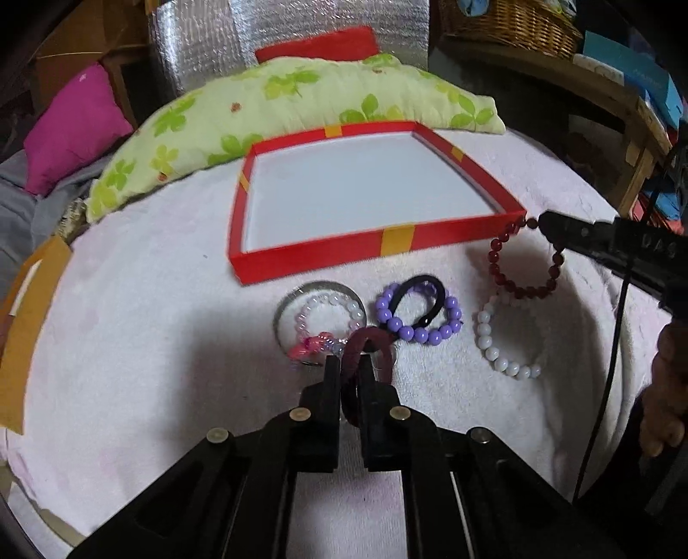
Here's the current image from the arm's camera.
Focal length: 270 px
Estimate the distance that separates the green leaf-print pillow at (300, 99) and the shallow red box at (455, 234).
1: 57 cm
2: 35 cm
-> 2
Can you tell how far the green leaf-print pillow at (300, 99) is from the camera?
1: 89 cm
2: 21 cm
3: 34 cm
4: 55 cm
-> 3
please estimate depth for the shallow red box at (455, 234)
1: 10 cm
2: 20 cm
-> 2
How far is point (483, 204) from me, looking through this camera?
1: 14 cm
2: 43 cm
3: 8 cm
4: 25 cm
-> 4
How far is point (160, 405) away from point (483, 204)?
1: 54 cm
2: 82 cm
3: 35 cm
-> 3
